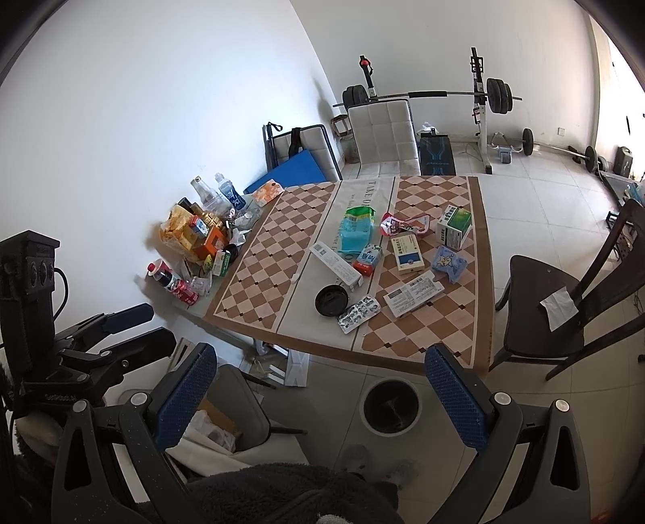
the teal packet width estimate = 96 mm.
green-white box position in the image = <454, 226>
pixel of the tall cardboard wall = No tall cardboard wall visible.
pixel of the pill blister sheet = <358, 314>
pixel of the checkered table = <258, 273>
